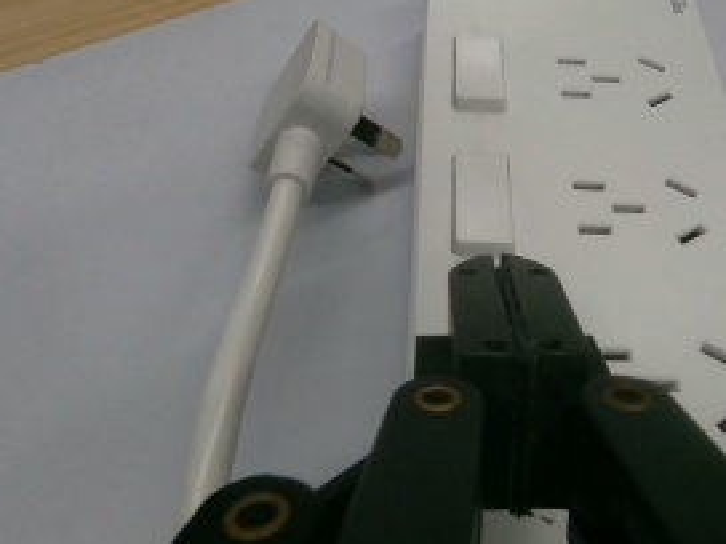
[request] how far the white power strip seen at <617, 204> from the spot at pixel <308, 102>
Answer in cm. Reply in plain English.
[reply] The distance of the white power strip seen at <617, 204> from the spot at pixel <308, 102> is about 7.8 centimetres.
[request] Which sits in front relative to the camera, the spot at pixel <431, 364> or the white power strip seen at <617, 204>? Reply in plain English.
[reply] Looking at the spot at pixel <431, 364> and the white power strip seen at <617, 204>, what sits nearer the lens is the spot at pixel <431, 364>.
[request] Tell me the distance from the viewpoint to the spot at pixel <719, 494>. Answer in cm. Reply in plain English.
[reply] The camera is separated from the spot at pixel <719, 494> by 5.2 centimetres.
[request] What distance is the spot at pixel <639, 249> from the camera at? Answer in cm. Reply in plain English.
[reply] The spot at pixel <639, 249> has a depth from the camera of 12.7 centimetres.
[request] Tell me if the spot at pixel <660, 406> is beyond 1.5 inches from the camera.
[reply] yes
